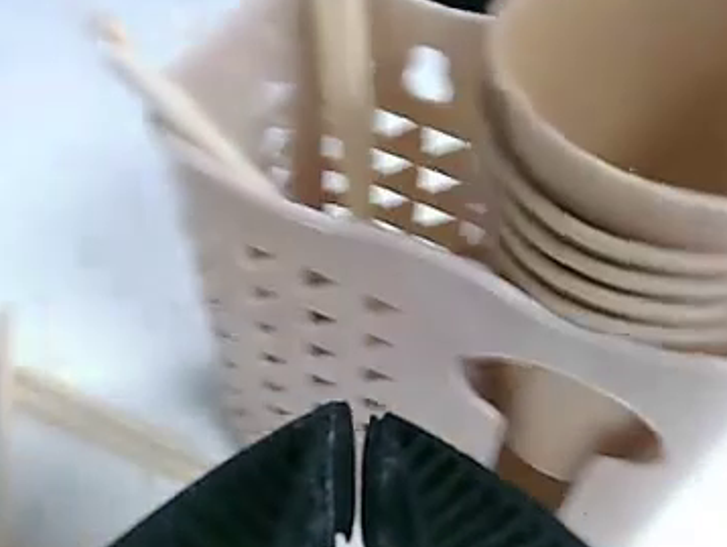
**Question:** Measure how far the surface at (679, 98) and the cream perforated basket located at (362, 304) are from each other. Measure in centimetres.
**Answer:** 7.8

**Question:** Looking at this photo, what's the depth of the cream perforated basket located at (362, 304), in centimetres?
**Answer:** 19.9

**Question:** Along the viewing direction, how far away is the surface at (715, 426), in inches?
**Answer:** 7.3

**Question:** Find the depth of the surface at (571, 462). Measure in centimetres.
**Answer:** 22.1

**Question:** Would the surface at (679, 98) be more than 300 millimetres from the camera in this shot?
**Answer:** No.

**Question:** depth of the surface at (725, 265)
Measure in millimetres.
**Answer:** 149

